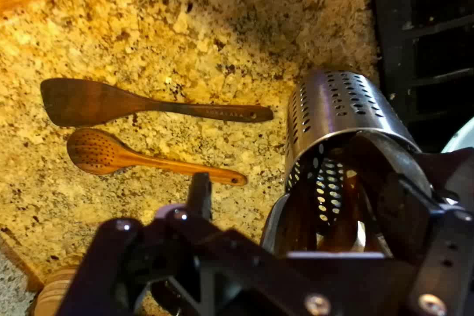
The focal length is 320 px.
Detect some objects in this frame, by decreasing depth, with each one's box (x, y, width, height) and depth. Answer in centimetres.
1. wooden slotted spoon: [67, 129, 180, 57]; 51.5 cm
2. wooden spatula: [40, 78, 233, 48]; 47.1 cm
3. perforated metal utensil holder: [284, 69, 136, 157]; 29.1 cm

